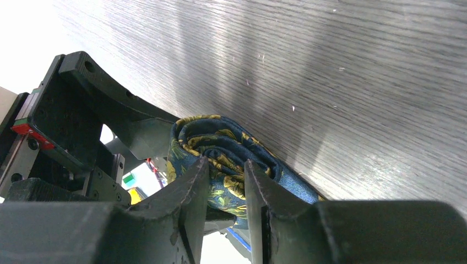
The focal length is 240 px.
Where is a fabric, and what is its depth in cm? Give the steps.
Pixel: (208, 136)
Edge pixels: (214, 208), (259, 142)
Size in the image = √((259 − 214)² + (208 − 142)²) = 80 px
True size ≈ 5.4 cm
Distance from the camera = focal length × true size / size in the image = 240 × 5.4 / 80 = 16.2 cm
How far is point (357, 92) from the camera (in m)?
0.102
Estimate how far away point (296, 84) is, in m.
0.124
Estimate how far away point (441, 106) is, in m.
0.082
